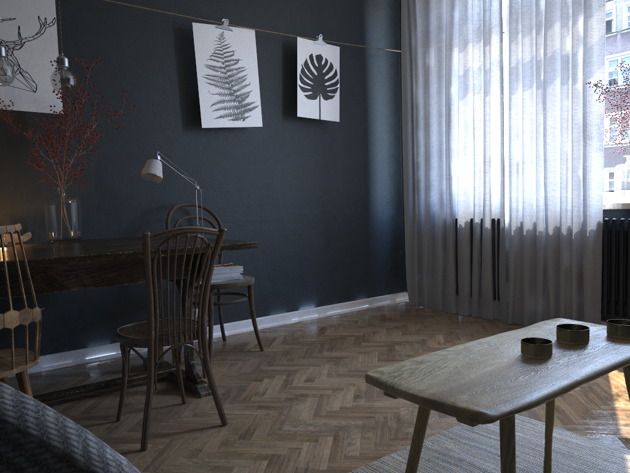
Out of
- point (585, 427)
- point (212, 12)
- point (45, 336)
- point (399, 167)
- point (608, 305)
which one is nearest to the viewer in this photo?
point (585, 427)

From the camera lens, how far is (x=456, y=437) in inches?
80.0

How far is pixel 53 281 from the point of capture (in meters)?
2.18

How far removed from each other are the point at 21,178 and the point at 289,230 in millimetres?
1818

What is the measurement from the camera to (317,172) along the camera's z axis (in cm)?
424

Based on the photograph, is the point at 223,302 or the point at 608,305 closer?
the point at 223,302

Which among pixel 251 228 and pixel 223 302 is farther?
pixel 251 228

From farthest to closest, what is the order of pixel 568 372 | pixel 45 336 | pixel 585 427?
pixel 45 336 > pixel 585 427 > pixel 568 372

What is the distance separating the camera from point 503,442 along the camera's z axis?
974mm

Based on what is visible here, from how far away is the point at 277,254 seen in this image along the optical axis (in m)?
4.04

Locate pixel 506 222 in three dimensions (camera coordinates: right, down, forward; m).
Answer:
(1.35, -0.16, 3.83)

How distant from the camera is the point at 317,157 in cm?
423

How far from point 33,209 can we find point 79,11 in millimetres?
1169

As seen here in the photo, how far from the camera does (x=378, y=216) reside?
4.66m

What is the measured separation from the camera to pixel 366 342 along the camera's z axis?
11.3ft

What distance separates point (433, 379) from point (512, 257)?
2964 mm

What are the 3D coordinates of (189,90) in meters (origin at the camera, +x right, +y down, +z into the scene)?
(-0.82, -1.01, 3.56)

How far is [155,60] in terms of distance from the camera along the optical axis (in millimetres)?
3420

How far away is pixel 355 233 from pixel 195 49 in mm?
1900

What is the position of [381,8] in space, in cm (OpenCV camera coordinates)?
(56, -199, 459)

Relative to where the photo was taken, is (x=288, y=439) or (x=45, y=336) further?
(x=45, y=336)

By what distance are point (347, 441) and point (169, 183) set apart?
2.13 metres

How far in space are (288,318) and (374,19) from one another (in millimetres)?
2561
